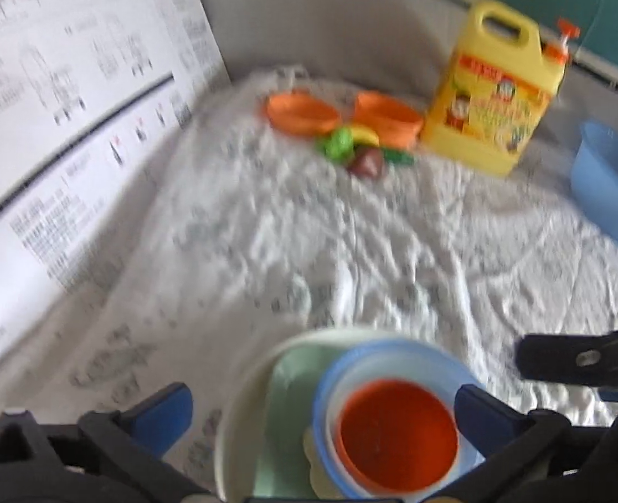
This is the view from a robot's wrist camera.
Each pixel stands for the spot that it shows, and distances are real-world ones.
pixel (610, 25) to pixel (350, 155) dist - 51 centimetres
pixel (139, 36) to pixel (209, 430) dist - 44 centimetres
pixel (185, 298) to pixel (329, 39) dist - 52 centimetres
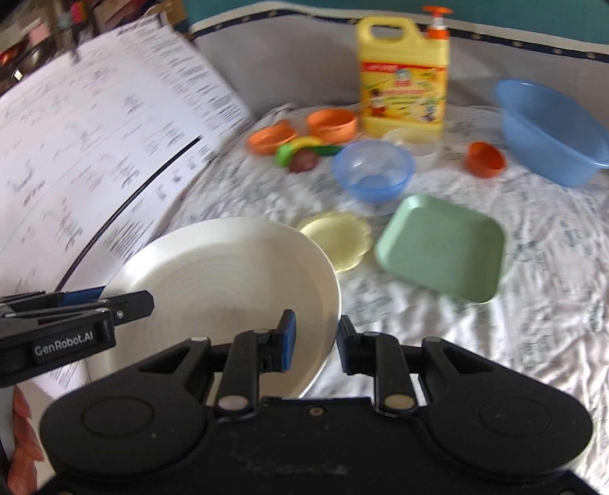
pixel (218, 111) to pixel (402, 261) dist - 58 centimetres
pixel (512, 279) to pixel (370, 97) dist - 36 centimetres
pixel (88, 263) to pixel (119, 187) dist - 15 centimetres
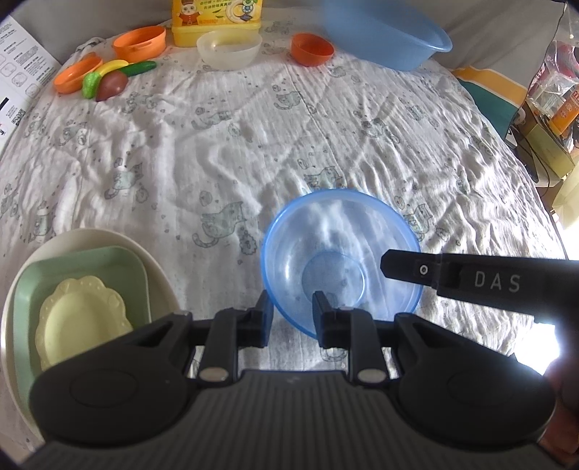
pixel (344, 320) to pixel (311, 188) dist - 16 centimetres
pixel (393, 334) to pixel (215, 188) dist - 18 centimetres
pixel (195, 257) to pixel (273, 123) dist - 17 centimetres
